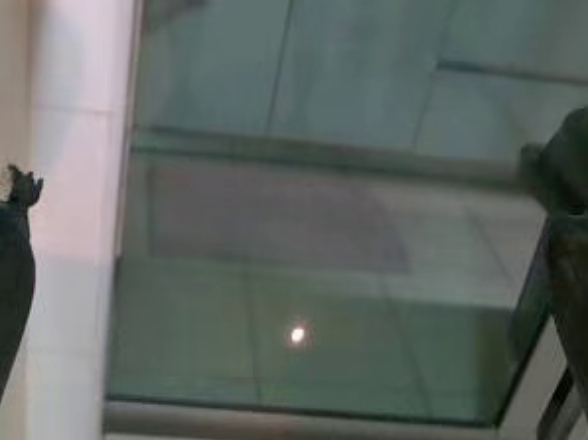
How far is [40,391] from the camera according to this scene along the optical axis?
839 millimetres

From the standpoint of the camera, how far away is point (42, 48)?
62.4 cm

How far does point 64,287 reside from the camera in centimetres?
76.6

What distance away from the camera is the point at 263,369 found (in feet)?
3.61

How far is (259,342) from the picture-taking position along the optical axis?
42.43 inches

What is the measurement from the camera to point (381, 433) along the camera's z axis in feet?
3.57

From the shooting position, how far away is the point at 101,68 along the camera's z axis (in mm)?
647

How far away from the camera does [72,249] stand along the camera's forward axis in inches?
29.18
